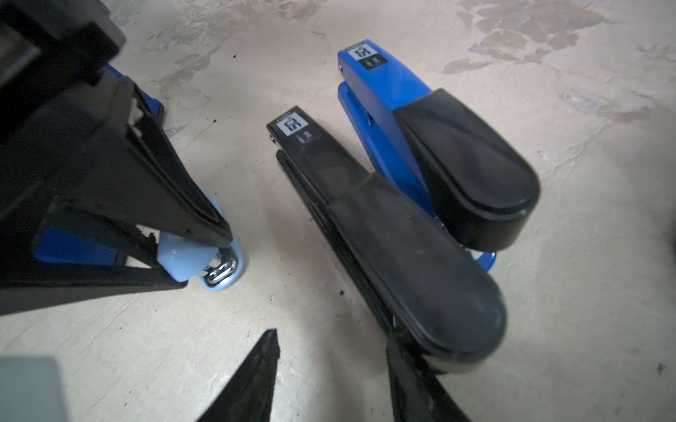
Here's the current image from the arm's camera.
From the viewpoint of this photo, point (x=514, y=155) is 84 mm away.
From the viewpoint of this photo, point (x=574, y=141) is 143 mm away.
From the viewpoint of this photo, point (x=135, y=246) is 118 mm away.
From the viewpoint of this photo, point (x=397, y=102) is 114 mm away.
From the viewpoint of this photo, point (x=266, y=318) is 133 mm away.
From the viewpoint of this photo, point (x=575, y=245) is 122 mm away.
